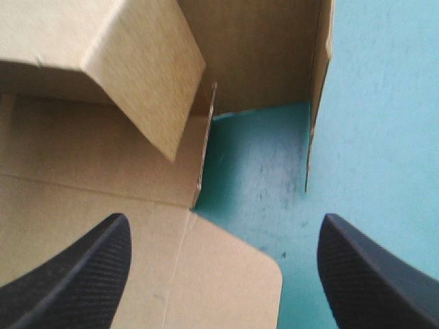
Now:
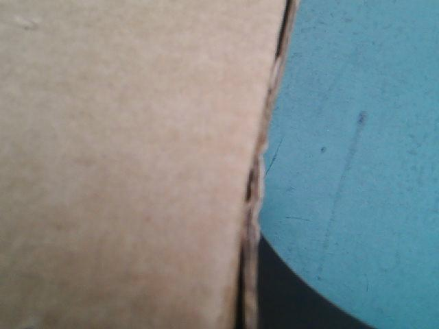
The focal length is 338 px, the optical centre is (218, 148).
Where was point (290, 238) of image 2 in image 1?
[275, 135]
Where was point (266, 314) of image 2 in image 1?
on the gripper
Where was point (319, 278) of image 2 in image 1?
[302, 156]
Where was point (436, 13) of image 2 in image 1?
out of view
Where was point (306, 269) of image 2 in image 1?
[291, 152]
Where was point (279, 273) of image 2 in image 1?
on the gripper
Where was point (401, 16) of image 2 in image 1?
out of view
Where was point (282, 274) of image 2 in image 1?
on the gripper
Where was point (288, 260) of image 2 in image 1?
[276, 149]
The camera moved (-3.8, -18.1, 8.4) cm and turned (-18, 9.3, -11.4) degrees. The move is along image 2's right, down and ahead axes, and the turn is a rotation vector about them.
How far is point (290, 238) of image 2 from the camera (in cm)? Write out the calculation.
Same point in image 1: (275, 135)
Lens distortion: small
Corrected for the turn = (275, 135) rotated by (18, -9.3, 11.4) degrees = (234, 32)
Shift in y = 32 - 238 = -206 px
Pixels from centre = 32 - 148 = -116 px
Depth = (focal length * move down - pixels from centre * move ahead) / shift = (338 * (-18.1) - (-116) * 8.4) / (-206) = (-6117.8 - (-974.4)) / (-206) = -5143.4 / (-206) = 25.0 cm
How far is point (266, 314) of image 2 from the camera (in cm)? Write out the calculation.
Same point in image 1: it moves with the camera, so can't triangulate
Depth by eye ≈ 6.4 cm
